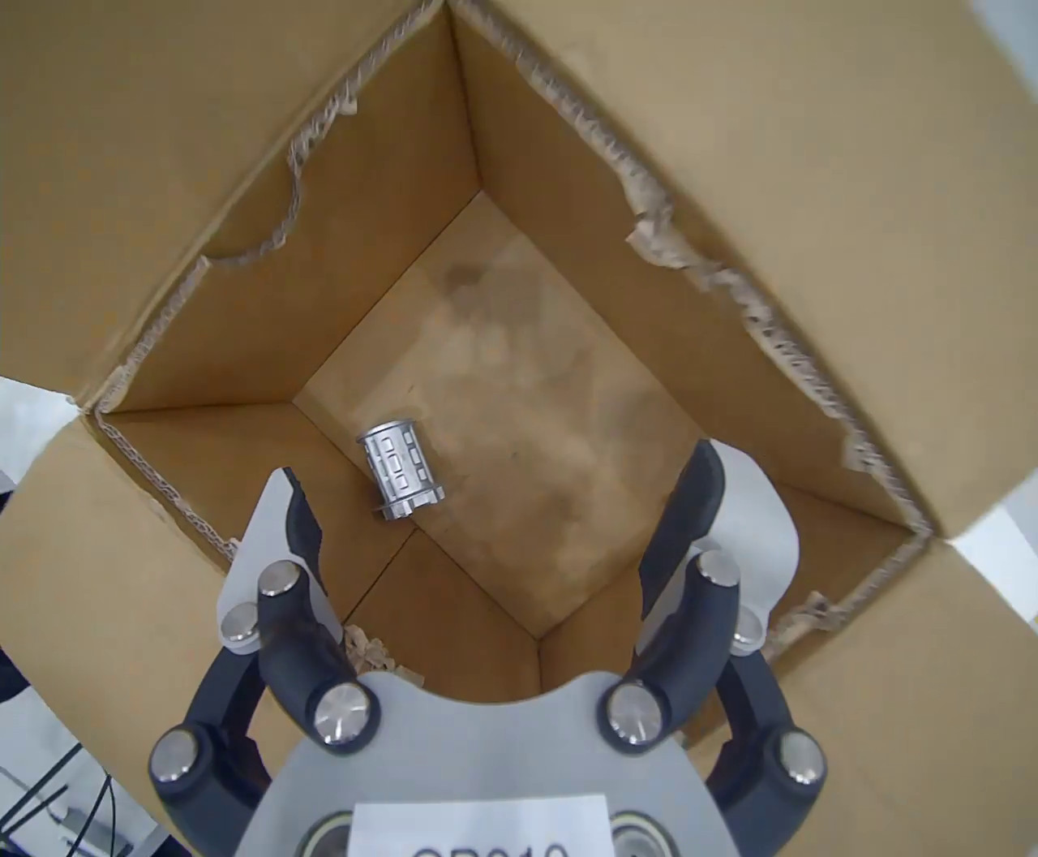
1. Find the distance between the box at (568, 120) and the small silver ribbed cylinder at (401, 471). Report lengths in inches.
As the crow flies, the box at (568, 120) to the small silver ribbed cylinder at (401, 471) is 9.0 in.
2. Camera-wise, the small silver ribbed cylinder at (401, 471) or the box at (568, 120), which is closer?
Between the box at (568, 120) and the small silver ribbed cylinder at (401, 471), the nearer to the camera turns out to be the box.
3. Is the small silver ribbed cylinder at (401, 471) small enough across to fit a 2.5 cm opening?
no
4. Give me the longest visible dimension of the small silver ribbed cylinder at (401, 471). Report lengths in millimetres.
At full length, the small silver ribbed cylinder at (401, 471) measures close to 67 mm.
